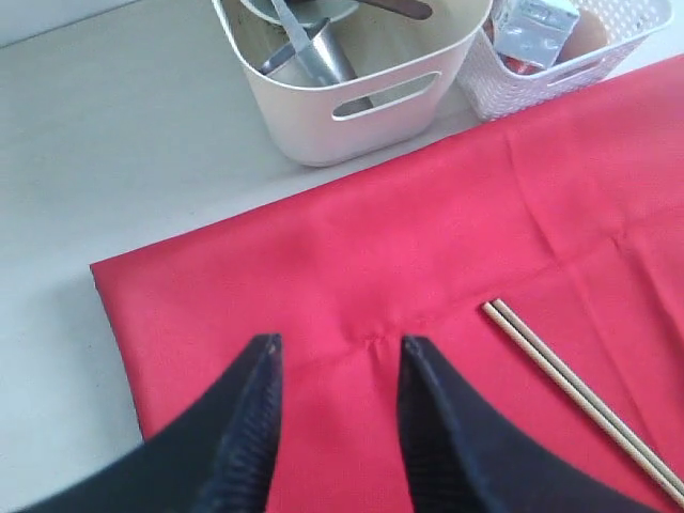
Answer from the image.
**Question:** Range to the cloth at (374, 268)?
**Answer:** 43.0 cm

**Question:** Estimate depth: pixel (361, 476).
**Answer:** 38.4 cm

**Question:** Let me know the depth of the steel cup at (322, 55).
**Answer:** 40.0 cm

